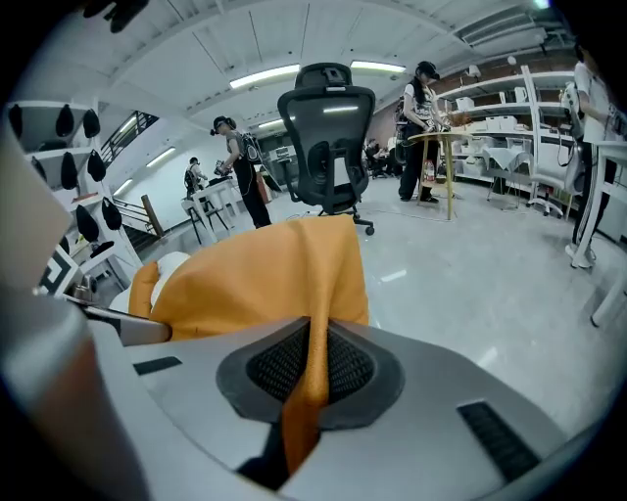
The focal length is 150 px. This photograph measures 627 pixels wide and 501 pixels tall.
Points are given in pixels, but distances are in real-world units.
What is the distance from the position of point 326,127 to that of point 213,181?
1710 millimetres

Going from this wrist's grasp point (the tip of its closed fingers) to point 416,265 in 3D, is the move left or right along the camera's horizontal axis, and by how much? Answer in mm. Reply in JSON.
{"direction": "right", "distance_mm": 560}

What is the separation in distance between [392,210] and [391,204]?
0.883ft

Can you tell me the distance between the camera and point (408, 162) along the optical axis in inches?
55.00

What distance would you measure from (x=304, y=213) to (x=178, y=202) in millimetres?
4736

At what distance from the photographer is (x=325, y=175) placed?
84.4 cm

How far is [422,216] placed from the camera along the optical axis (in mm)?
1198

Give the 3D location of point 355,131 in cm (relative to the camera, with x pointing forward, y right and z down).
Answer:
(71.4, 22.8, -64.9)

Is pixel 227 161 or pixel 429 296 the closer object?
pixel 429 296

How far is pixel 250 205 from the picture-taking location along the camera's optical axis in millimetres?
1690

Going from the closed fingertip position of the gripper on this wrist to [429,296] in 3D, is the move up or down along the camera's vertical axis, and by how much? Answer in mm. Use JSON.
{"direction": "down", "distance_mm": 171}

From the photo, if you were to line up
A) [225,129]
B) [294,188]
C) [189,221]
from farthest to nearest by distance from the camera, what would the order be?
[189,221]
[225,129]
[294,188]

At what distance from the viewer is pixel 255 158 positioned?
4.750 feet

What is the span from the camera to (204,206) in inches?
90.59

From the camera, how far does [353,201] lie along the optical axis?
93.6cm

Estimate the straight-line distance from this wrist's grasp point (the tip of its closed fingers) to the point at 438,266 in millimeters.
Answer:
867

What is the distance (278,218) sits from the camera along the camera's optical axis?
224.8 centimetres

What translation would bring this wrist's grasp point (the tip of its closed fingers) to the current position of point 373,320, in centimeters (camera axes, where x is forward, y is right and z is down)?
(42.2, 23.8, 24.7)

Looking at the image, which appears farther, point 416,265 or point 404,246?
point 404,246

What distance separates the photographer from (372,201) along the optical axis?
1947mm

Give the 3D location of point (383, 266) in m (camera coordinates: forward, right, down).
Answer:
(0.782, 0.382, 0.122)

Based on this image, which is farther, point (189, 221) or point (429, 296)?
point (189, 221)

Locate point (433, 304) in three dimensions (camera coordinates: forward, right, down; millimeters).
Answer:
(494, 489, 248)

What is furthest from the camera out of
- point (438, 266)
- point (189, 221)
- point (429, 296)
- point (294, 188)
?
point (189, 221)

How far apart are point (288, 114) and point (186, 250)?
264.8 cm

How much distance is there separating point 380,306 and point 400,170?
4.38 m

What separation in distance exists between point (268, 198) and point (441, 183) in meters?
4.34
